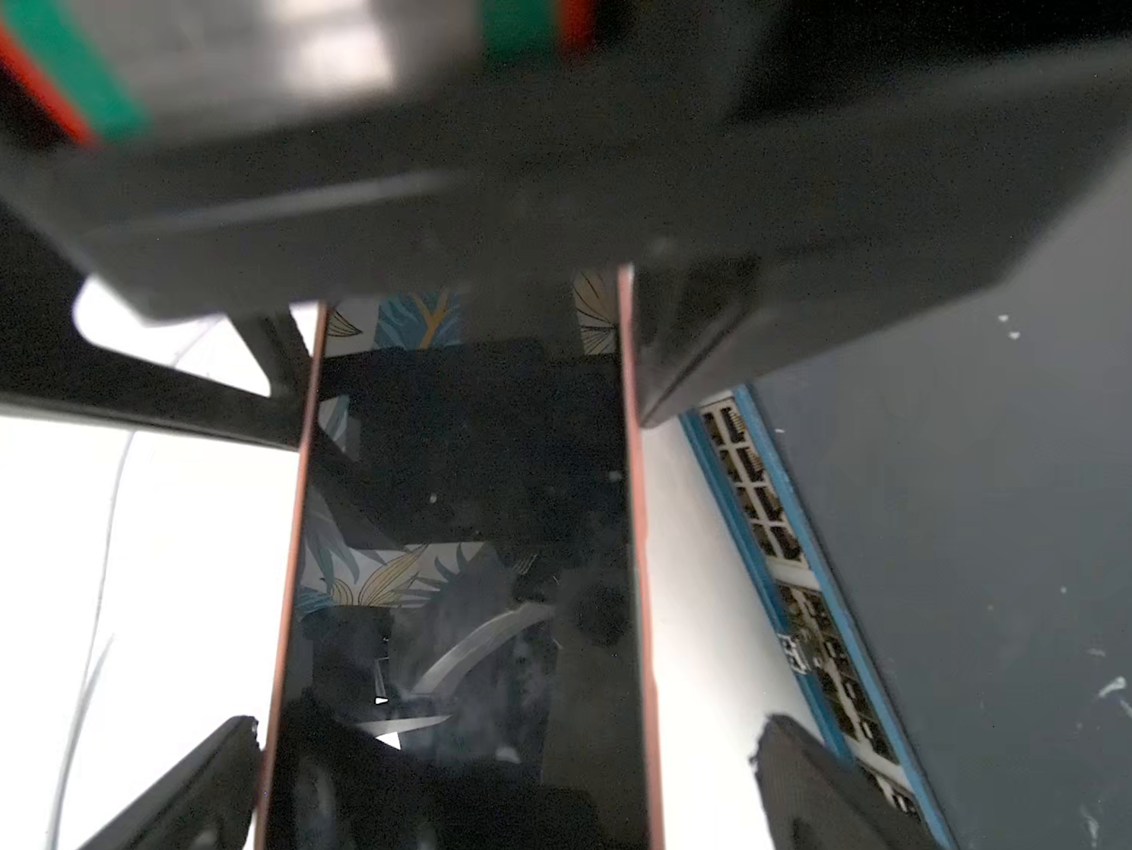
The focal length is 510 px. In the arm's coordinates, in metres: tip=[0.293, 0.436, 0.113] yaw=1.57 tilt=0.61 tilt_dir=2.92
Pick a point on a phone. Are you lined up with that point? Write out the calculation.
Phone: at (461, 784)
Where the gripper would land if lowered vertically: (510, 742)
Error right in the picture ≈ -0.009 m
Error up in the picture ≈ -0.005 m
Picture right, in the arm's axes = (cos(yaw), sin(yaw)) = (cos(1.57), sin(1.57)) = (0.001, 1.000)
Picture up, in the arm's axes = (-sin(yaw), cos(yaw)) = (-1.000, 0.001)
Move = error right · picture right + error up · picture up = -0.009 · (0.001, 1.000) + (-0.005) · (-1.000, 0.001) = (0.005, -0.009) m
Target = tip + move = (0.293, 0.436) + (0.005, -0.009) = (0.298, 0.427) m
Distance to move = √(0.005² + (-0.009)²) = 0.010 m
Lined up (within 0.02 m)? 0.010 < 0.02, so yes
